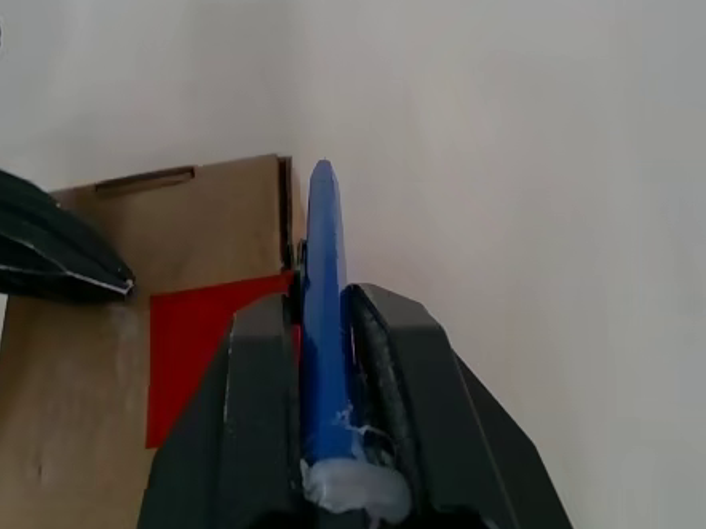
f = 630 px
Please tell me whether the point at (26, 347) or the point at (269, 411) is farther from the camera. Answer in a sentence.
Between the point at (26, 347) and the point at (269, 411), the more distant from the lens is the point at (26, 347).

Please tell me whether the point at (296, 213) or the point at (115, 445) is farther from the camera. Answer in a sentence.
Between the point at (296, 213) and the point at (115, 445), the more distant from the lens is the point at (296, 213).

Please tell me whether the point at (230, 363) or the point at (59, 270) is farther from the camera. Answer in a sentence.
Between the point at (230, 363) and the point at (59, 270), the more distant from the lens is the point at (59, 270).

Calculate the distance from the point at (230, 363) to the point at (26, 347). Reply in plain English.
Straight-line distance, the point at (230, 363) to the point at (26, 347): 12.7 cm.

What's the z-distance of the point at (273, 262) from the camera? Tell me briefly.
The point at (273, 262) sits 16.7 cm from the camera.

